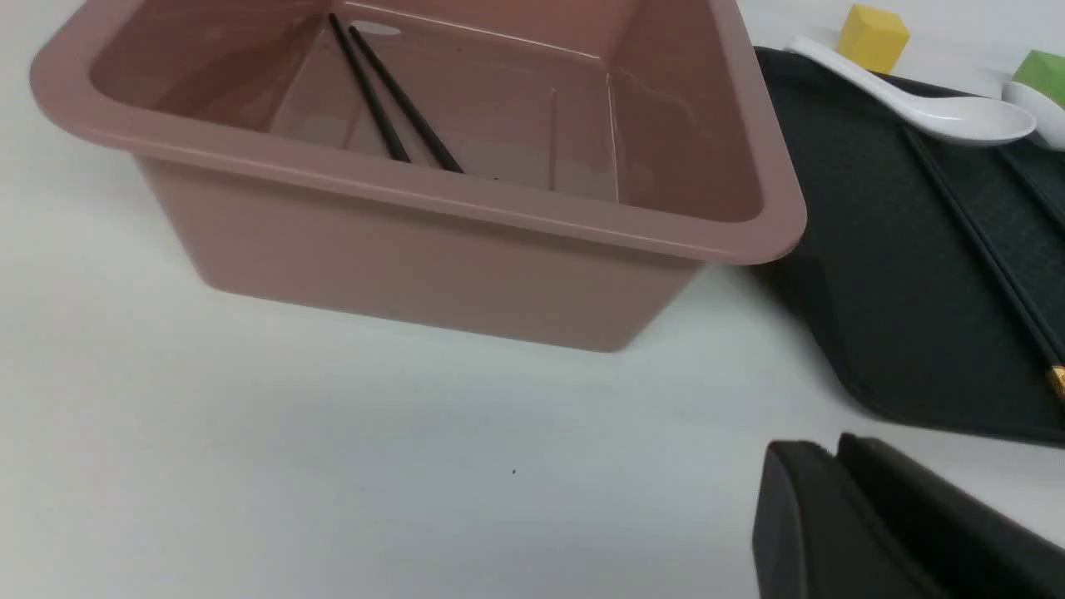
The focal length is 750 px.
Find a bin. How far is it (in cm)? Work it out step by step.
Position in the image: (415, 250)
Opposite edges: (143, 175), (795, 175)
Size in the image = 795 − 143 = 652 px
Physical size ≈ 20.1 cm
Distance = focal length × physical size / size in the image = 750 × 20.1 / 652 = 23.1 cm
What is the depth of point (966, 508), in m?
0.098
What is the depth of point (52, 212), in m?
0.289
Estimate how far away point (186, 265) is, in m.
0.285
